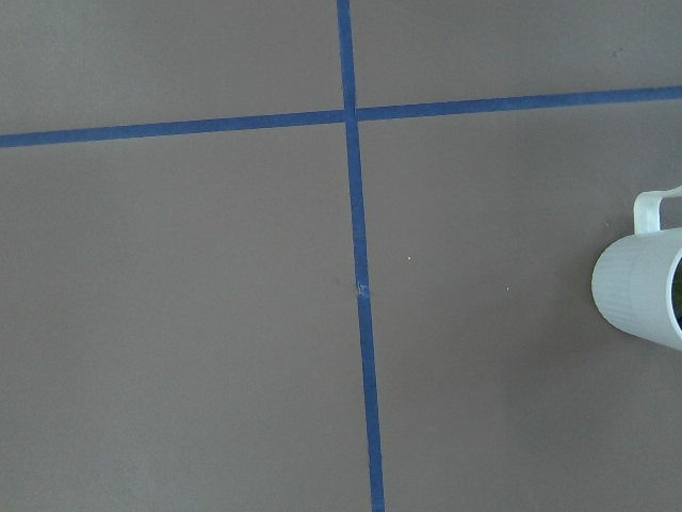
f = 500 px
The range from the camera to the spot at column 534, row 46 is 380 millimeters.
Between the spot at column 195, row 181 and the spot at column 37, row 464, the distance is 253 millimeters.
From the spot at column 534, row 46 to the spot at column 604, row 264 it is 173 millimeters.
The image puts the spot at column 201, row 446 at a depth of 383 millimeters.
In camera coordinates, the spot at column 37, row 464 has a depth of 385 millimeters.
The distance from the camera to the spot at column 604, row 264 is 364 millimeters.
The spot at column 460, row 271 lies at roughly 380 millimeters from the camera.
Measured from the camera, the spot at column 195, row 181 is 383 millimeters away.
